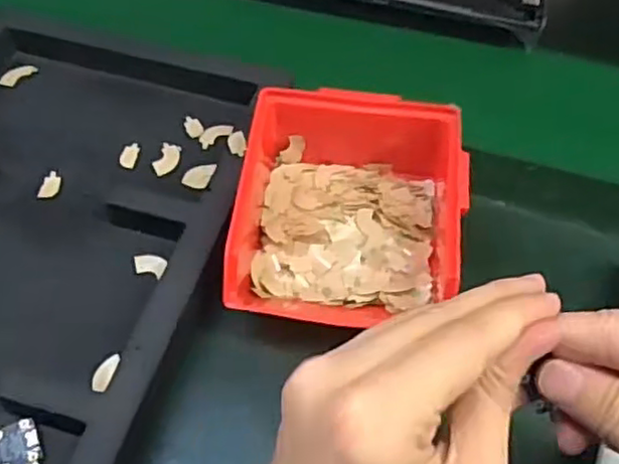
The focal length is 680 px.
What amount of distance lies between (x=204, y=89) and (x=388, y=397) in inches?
15.48

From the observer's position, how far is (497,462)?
0.732ft

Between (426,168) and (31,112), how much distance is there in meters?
0.260

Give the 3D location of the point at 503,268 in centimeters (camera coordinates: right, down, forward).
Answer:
(12.6, 2.4, 43.3)

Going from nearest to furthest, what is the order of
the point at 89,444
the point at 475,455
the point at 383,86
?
the point at 475,455 → the point at 89,444 → the point at 383,86

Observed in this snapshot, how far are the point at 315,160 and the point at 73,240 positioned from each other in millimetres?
155

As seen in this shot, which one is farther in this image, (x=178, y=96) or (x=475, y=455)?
(x=178, y=96)

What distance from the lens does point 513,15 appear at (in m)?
0.518

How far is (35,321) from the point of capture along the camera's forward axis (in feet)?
1.222

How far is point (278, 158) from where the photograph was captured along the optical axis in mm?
437

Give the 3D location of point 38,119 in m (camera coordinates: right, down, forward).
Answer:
(-0.175, -0.073, 0.446)

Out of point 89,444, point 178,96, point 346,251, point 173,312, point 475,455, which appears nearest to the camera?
point 475,455

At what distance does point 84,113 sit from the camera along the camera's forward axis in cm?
45.5

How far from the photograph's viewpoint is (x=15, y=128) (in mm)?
438

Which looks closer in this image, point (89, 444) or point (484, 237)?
point (89, 444)

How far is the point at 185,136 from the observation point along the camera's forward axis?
446mm

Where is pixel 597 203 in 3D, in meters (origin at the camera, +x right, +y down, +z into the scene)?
(0.191, -0.019, 0.439)

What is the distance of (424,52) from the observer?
24.25 inches

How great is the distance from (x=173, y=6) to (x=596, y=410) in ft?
1.480

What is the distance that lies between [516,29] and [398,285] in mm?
246

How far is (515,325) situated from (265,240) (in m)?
0.214

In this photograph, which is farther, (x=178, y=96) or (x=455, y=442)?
(x=178, y=96)

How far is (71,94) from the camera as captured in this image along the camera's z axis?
0.465m
